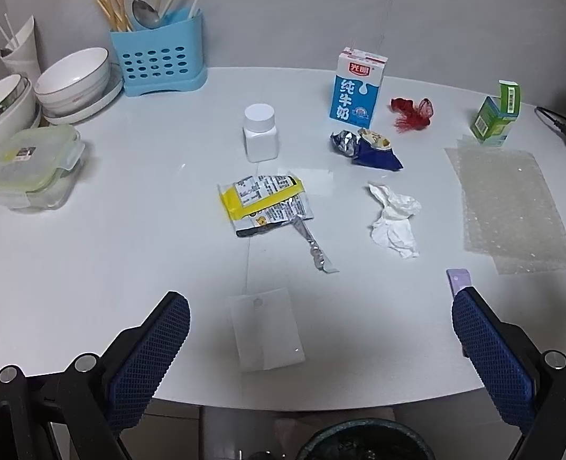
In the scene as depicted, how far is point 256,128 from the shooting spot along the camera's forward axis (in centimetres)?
37.6

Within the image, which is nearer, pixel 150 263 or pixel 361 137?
pixel 150 263

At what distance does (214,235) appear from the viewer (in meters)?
0.358

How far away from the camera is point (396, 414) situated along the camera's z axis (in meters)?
0.920

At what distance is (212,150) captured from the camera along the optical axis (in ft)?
1.421

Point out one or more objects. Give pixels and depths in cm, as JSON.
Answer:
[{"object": "tiled floor", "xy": [228, 447], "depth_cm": 87.0}]

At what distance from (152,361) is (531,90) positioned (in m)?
0.812

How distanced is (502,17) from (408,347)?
59.1cm

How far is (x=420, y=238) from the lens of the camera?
14.06 inches

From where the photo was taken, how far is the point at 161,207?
377mm

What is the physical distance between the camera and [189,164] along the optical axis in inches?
16.42

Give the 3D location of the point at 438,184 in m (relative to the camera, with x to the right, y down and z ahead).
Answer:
(0.211, -0.061, 0.404)

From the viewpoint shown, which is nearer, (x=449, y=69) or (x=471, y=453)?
(x=449, y=69)

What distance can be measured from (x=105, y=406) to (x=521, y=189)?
54.0 centimetres

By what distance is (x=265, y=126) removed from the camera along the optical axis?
374mm

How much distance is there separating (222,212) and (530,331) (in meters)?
0.391

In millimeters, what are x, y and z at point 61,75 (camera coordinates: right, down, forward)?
(-433, -277, 460)

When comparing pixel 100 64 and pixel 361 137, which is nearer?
pixel 361 137
